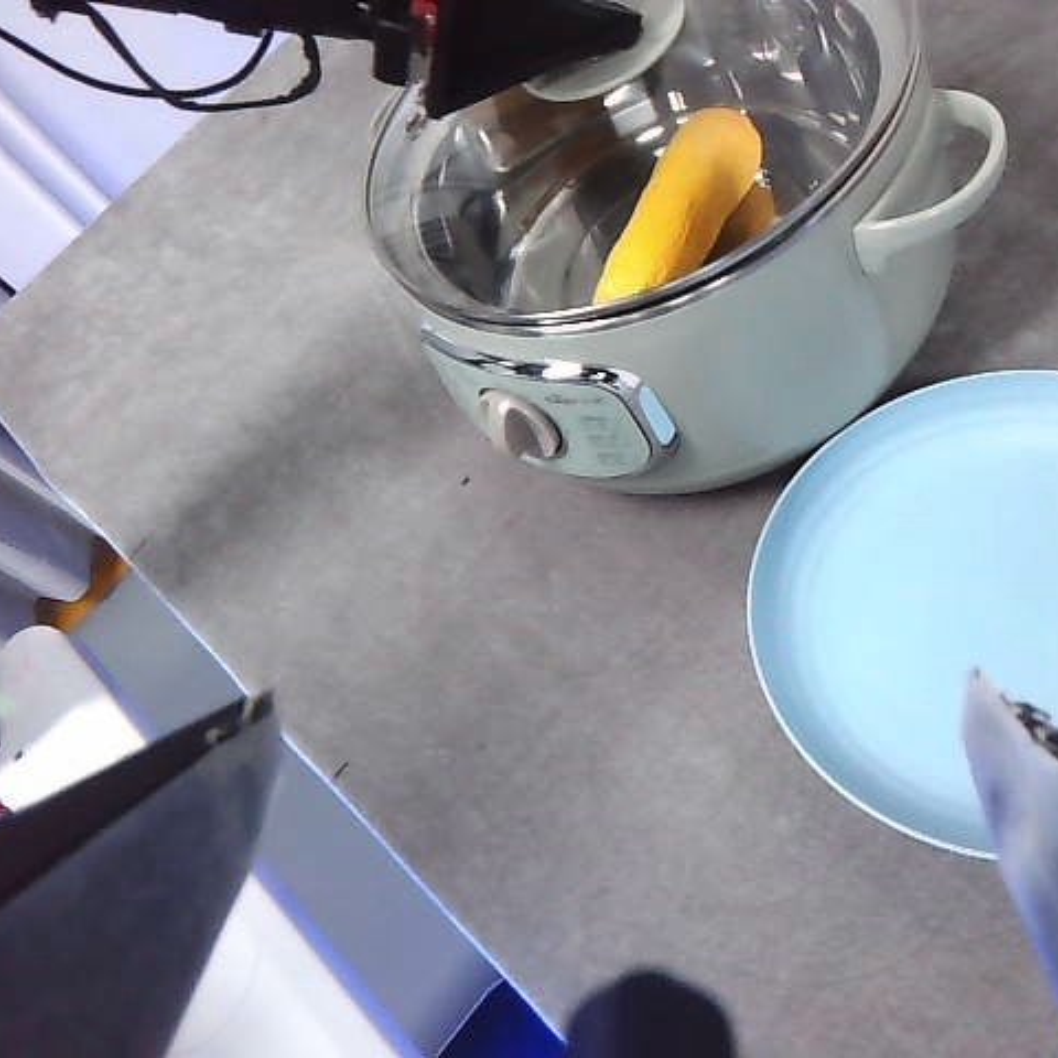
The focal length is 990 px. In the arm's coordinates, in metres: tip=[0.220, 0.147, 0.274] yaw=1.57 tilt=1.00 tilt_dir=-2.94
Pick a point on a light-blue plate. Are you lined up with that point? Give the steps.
Light-blue plate: at (1034, 596)
Where the gripper would land if it went straight down: (847, 1018)
Gap right in the picture ≈ 0.090 m
Gap up in the picture ≈ 0.144 m
Picture right, in the arm's axes = (cos(yaw), sin(yaw)) = (cos(1.57), sin(1.57)) = (0.001, 1.000)
Picture up, in the arm's axes = (-sin(yaw), cos(yaw)) = (-1.000, 0.001)
Move = gap right · picture right + gap up · picture up = 0.090 · (0.001, 1.000) + 0.144 · (-1.000, 0.001) = (-0.144, 0.090) m
Target = tip + move = (0.220, 0.147) + (-0.144, 0.090) = (0.076, 0.237) m
Length of the move = √((-0.144)² + 0.090²) = 0.170 m
Lined up (within 0.02 m)? 0.170 ≥ 0.02, so no
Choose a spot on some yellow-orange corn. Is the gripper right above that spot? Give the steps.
Yellow-orange corn: at (677, 203)
Where the gripper would land if it went straight down: (847, 1018)
Gap right in the picture ≈ -0.028 m
Gap up in the picture ≈ 0.317 m
Picture right, in the arm's axes = (cos(yaw), sin(yaw)) = (cos(1.57), sin(1.57)) = (0.001, 1.000)
Picture up, in the arm's axes = (-sin(yaw), cos(yaw)) = (-1.000, 0.001)
Move = gap right · picture right + gap up · picture up = -0.028 · (0.001, 1.000) + 0.317 · (-1.000, 0.001) = (-0.317, -0.028) m
Target = tip + move = (0.220, 0.147) + (-0.317, -0.028) = (-0.097, 0.119) m
Length of the move = √((-0.317)² + (-0.028)²) = 0.318 m
Lined up (within 0.02 m)? 0.318 ≥ 0.02, so no
